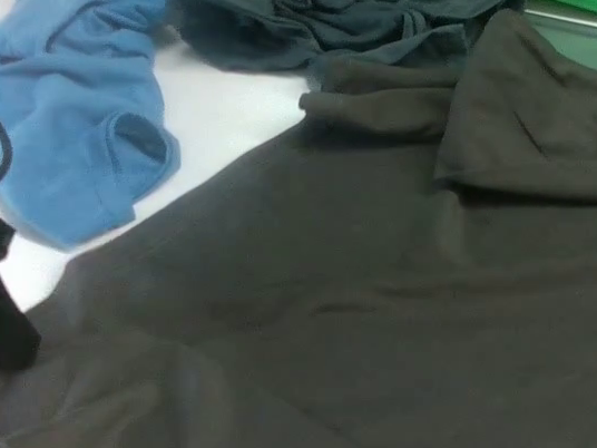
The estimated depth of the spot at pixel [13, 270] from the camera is 67.4 cm.
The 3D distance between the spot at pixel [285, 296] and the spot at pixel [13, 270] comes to 19.2 cm.
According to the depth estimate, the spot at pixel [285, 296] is 58.4 cm from the camera.
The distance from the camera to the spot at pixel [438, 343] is 53.2 cm.
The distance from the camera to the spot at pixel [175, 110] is 76.4 cm.
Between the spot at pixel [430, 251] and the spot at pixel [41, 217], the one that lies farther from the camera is the spot at pixel [41, 217].
